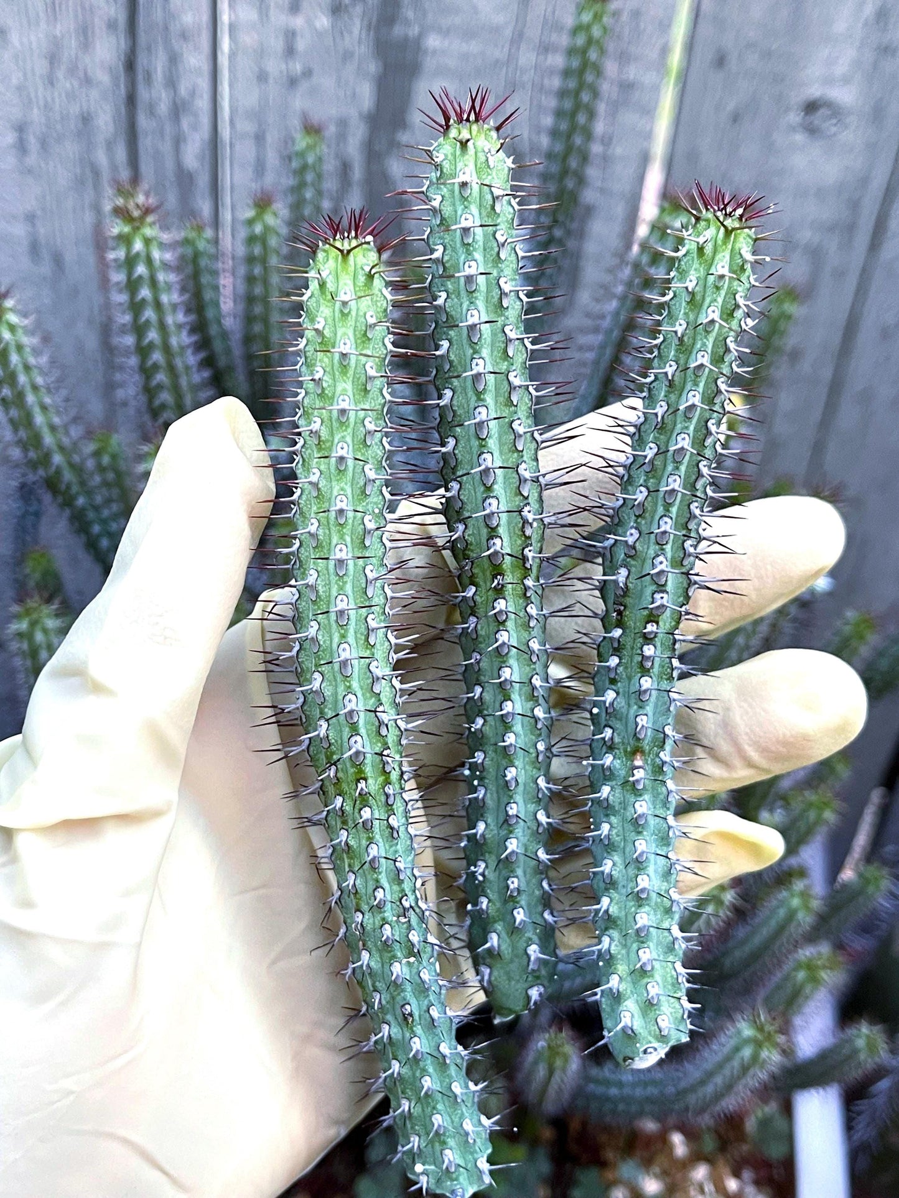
<question>Which sits in front relative to the camera, the spot at pixel x=507, y=458 or the cactus branch seen at x=152, y=308? Answer in JSON.</question>
<answer>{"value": "spot at pixel x=507, y=458"}</answer>
<question>The spot at pixel x=498, y=889 — depth (inches)? Answer in JSON.</question>
<answer>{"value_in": 12.2}</answer>
<question>depth from camera for the spot at pixel x=160, y=620
(in inches) Answer in JSON.</question>
<answer>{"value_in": 11.8}</answer>
<question>What's the depth to the spot at pixel x=30, y=981 (inches)? Answer in JSON.</question>
<answer>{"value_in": 11.5}</answer>
